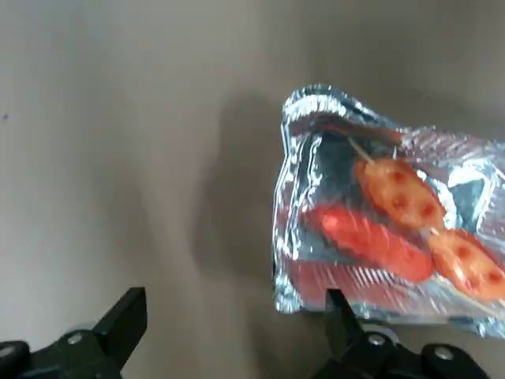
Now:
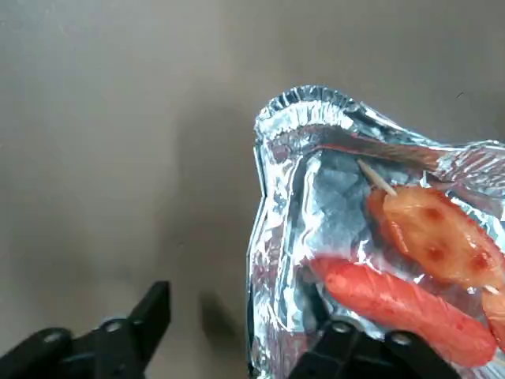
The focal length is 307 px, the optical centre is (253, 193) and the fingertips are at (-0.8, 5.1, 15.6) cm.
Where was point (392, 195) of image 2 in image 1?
[371, 163]
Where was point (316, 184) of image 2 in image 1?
[318, 154]
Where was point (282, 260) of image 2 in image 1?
[292, 207]
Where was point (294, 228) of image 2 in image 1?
[301, 184]
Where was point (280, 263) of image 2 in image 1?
[290, 209]
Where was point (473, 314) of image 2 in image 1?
[422, 248]
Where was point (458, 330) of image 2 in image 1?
[409, 258]
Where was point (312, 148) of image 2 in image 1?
[317, 128]
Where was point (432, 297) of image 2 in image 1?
[393, 235]
